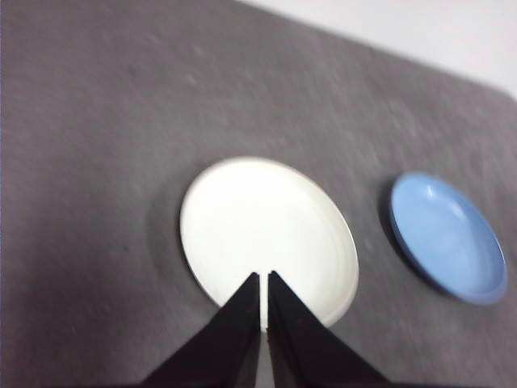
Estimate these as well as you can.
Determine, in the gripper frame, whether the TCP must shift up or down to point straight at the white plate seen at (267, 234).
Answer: down
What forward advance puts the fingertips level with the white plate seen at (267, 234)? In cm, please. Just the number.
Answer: 26.3
